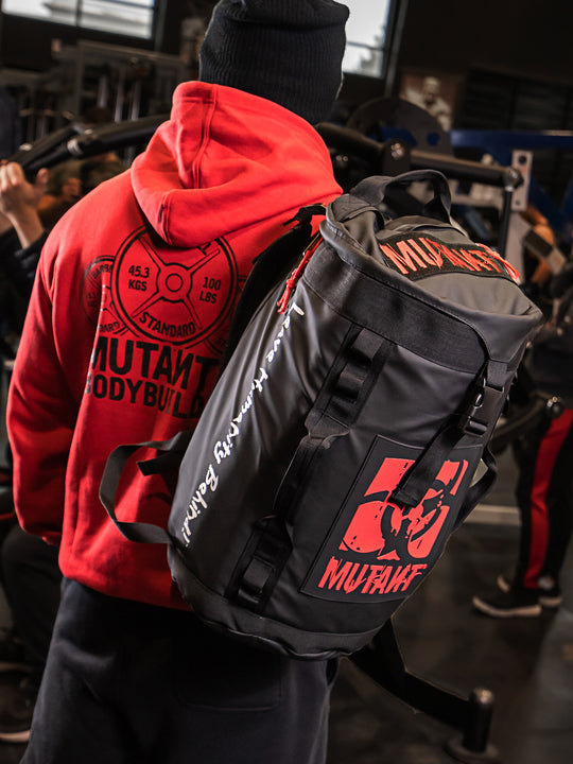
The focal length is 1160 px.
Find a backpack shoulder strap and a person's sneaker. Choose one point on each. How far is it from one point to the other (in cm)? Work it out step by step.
Backpack shoulder strap: at (243, 313), depth ≈ 158.8 cm
Person's sneaker: at (542, 591), depth ≈ 426.2 cm
Offset in the image plane ≈ 131.9 cm
Depth offset = 426.2 − 158.8 = 267.4 cm
Straight-line distance = √(offset in the image plane² + depth offset²) = √(131.9² + 267.4²) = 298.2 cm
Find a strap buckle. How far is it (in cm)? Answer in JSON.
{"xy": [480, 409], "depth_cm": 139.1}
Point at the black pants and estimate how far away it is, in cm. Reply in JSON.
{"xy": [171, 693], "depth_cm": 166.3}
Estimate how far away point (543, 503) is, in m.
4.048
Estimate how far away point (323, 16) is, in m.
1.704
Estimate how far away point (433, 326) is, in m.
1.374
